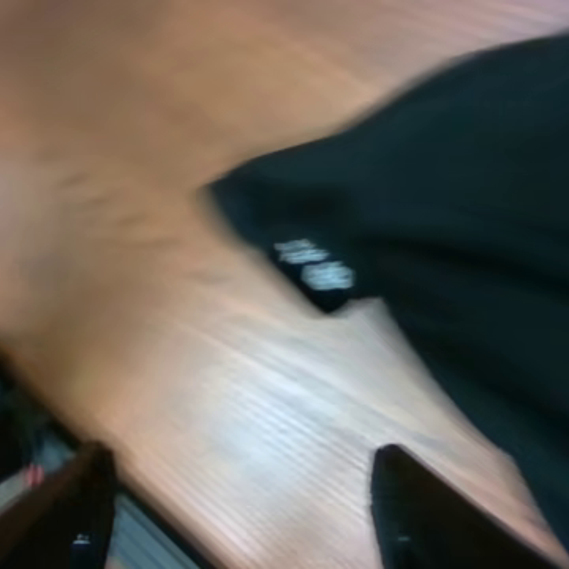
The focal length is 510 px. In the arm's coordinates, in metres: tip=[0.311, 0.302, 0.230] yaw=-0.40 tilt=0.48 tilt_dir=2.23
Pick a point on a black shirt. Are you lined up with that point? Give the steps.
Black shirt: at (525, 204)
Where the gripper would land: (403, 274)
Offset right in the image ≈ 0.057 m
Offset up in the image ≈ 0.040 m
Image right, in the arm's axes = (cos(yaw), sin(yaw)) = (cos(-0.40), sin(-0.40)) = (0.921, -0.389)
Image up, in the arm's axes = (-sin(yaw), cos(yaw)) = (0.389, 0.921)
Move = offset right * image right + offset up * image up = 0.057 * (0.921, -0.389) + 0.040 * (0.389, 0.921) = (0.068, 0.015) m
Target = tip + move = (0.311, 0.302) + (0.068, 0.015) = (0.379, 0.317) m
Distance to move = sqrt(0.068^2 + 0.015^2) = 0.070 m
Lined up (within 0.02 m)? 0.070 >= 0.02, so no
